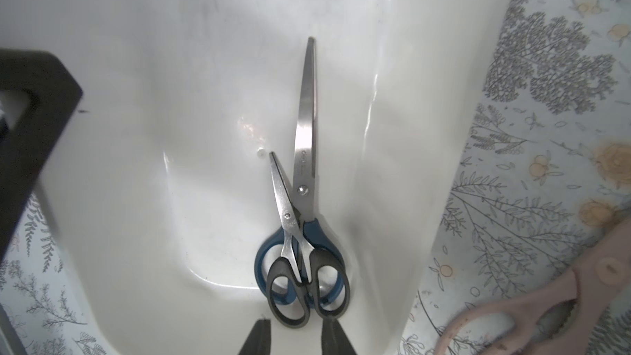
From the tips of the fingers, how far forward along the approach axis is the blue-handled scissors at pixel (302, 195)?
approx. 7.4 cm
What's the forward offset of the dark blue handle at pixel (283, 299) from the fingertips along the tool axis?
approx. 6.3 cm
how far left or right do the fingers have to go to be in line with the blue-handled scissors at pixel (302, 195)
0.3 cm right
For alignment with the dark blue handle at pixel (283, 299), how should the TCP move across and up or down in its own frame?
1.0 cm left, then 5.3 cm down
